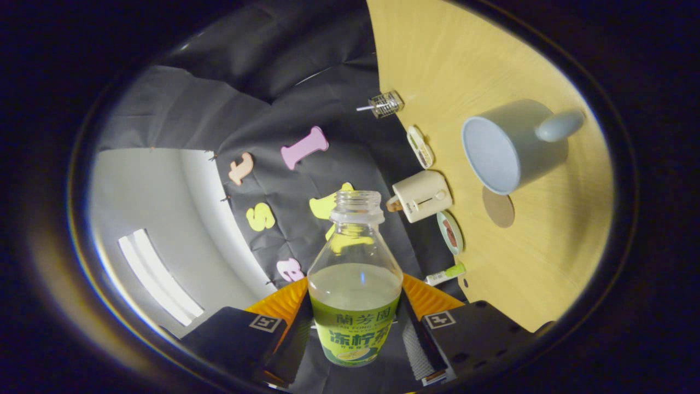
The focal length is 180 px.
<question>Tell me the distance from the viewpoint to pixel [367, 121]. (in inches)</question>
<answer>29.7 in</answer>
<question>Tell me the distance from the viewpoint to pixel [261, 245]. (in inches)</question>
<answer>42.5 in</answer>
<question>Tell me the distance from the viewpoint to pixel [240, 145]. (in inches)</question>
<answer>38.4 in</answer>
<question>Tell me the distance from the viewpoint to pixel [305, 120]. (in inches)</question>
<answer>32.6 in</answer>
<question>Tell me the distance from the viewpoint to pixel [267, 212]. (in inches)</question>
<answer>40.7 in</answer>
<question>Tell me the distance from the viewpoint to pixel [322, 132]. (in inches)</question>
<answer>32.5 in</answer>
